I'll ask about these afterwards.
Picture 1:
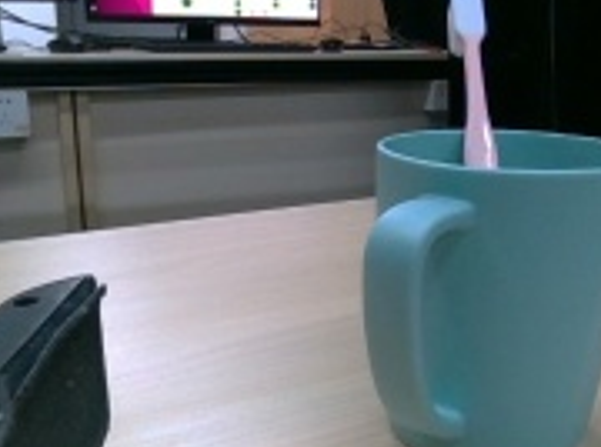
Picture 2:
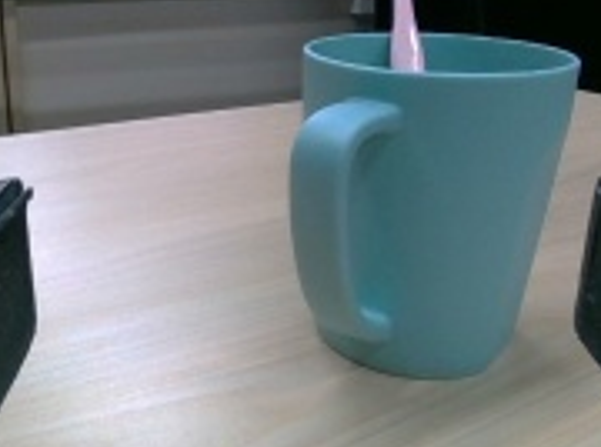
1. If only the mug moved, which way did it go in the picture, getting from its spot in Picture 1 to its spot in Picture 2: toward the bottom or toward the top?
toward the top
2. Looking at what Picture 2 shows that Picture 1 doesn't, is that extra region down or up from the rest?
down
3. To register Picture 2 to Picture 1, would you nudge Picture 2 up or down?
down
